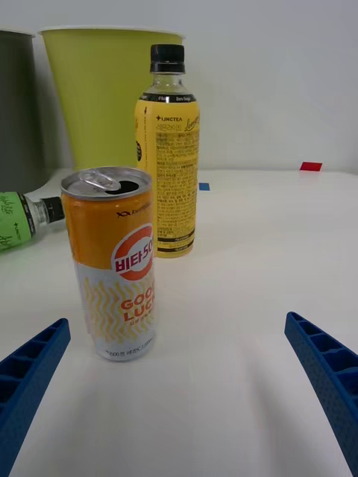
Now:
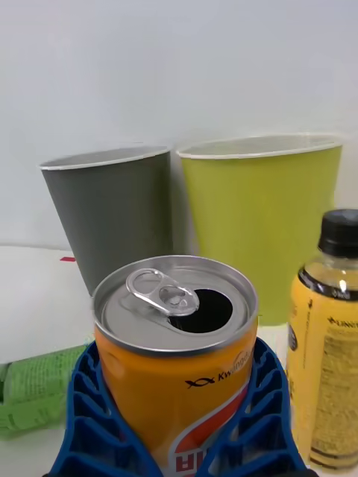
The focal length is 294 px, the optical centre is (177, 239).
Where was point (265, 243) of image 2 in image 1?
[124, 117]
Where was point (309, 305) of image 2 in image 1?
[145, 111]
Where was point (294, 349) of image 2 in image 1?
[140, 158]
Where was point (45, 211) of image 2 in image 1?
out of view
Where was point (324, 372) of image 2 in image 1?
[158, 165]
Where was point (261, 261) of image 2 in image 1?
[122, 136]
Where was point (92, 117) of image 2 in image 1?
out of view
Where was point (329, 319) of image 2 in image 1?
[157, 117]
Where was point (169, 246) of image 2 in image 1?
[39, 142]
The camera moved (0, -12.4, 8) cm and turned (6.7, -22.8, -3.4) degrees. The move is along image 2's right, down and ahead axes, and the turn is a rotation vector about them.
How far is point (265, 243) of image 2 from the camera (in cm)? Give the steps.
Match in image 1: (124, 117)
Lens distortion: small
Without the rotation = (124, 117) rotated by (-6.7, 22.8, 3.4) degrees = (249, 155)
Shift in y = 155 − 243 = -88 px
Pixels from centre = 155 − 239 = -84 px
Depth = (focal length × move down − pixels from centre × move ahead) ÷ shift = (294 × (-12.4) − (-84) × 8) ÷ (-88) = (-3645.6 − (-672)) ÷ (-88) = -2973.6 ÷ (-88) = 33.8 cm
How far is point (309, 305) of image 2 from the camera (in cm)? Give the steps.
Match in image 1: (145, 111)
Lens distortion: small
Without the rotation = (145, 111) rotated by (-6.7, 22.8, 3.4) degrees = (270, 148)
Shift in y = 148 − 305 = -157 px
Pixels from centre = 148 − 239 = -91 px
Depth = (focal length × move down − pixels from centre × move ahead) ÷ shift = (294 × (-12.4) − (-91) × 8) ÷ (-157) = (-3645.6 − (-728)) ÷ (-157) = -2917.6 ÷ (-157) = 18.6 cm
